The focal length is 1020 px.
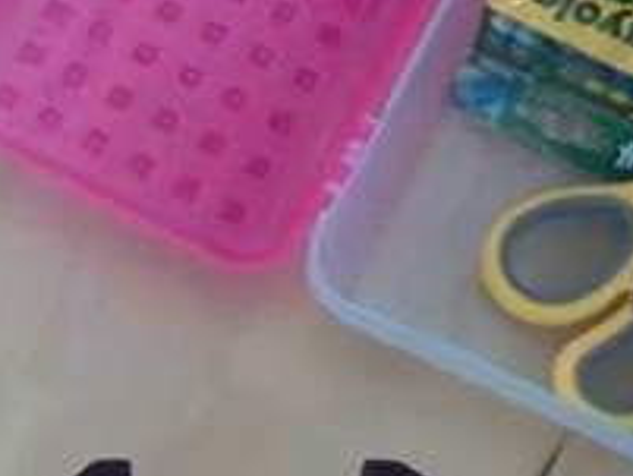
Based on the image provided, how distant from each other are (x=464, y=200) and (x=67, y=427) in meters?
0.145

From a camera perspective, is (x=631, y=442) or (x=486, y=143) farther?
(x=486, y=143)

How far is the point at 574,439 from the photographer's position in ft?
1.030

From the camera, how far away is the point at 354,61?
1.154ft

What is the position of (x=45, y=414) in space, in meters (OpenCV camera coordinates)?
(-0.088, 0.057, 0.320)

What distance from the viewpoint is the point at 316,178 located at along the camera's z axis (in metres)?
0.326

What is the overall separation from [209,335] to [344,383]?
46 mm

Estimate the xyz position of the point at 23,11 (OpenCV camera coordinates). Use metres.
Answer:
(-0.100, -0.077, 0.346)

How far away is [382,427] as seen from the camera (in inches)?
12.45

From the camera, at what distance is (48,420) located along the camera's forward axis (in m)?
0.319

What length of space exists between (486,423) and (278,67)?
13.4 centimetres

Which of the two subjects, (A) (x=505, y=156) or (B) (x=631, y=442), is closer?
(B) (x=631, y=442)

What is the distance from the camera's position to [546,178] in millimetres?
339

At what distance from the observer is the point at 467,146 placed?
0.342 meters

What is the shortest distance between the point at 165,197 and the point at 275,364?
0.215 feet

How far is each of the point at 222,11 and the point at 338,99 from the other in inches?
1.98

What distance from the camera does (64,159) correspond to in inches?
13.16

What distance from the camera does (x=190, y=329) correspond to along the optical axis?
1.077 feet

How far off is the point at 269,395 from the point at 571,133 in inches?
4.91

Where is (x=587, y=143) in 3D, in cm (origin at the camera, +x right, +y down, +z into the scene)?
(8.2, -2.8, 33.9)
